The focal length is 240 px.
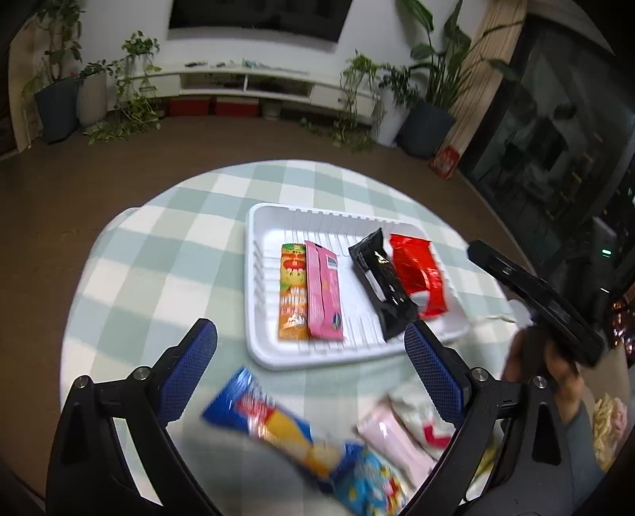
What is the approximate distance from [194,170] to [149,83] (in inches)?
34.58

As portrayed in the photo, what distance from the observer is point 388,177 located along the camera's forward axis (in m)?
1.574

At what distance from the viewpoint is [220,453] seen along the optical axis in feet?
0.464

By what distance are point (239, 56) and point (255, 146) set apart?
0.892 m

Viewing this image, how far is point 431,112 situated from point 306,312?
6.863ft

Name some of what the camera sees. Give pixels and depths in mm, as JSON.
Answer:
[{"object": "white tray", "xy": [262, 357], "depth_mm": 181}, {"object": "checked bench", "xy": [159, 258], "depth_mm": 244}]

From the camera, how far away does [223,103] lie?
1.521 metres

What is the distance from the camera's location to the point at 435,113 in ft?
5.265

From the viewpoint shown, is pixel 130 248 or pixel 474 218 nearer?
pixel 130 248

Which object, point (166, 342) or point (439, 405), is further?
point (166, 342)

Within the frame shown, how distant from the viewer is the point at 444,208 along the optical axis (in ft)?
5.120

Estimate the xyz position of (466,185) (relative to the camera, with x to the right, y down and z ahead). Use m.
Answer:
(1.631, -0.707, 2.096)

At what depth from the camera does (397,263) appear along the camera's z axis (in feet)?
0.967

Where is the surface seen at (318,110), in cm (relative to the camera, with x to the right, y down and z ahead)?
(7.3, -118.6, 179.4)

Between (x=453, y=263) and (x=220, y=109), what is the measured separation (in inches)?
73.47

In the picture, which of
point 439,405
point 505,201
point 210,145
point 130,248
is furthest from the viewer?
point 505,201

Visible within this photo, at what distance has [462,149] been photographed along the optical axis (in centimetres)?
200.6

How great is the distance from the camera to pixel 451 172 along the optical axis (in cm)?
188.0
